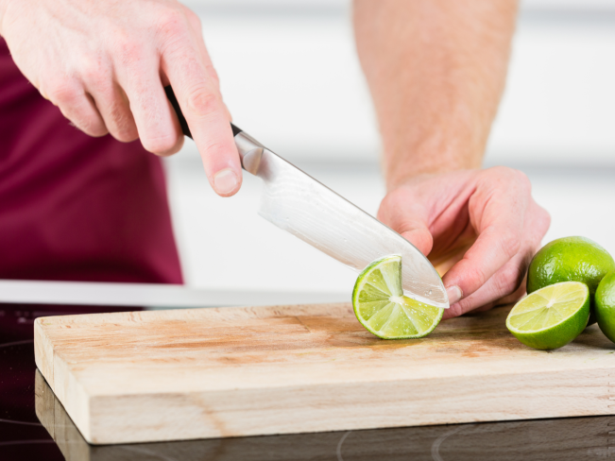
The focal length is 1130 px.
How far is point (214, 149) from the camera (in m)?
0.630
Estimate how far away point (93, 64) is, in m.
0.633
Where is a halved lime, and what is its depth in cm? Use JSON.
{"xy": [390, 303], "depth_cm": 66.2}
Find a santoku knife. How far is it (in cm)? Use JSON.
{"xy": [327, 216], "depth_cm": 66.7}
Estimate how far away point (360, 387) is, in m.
0.584
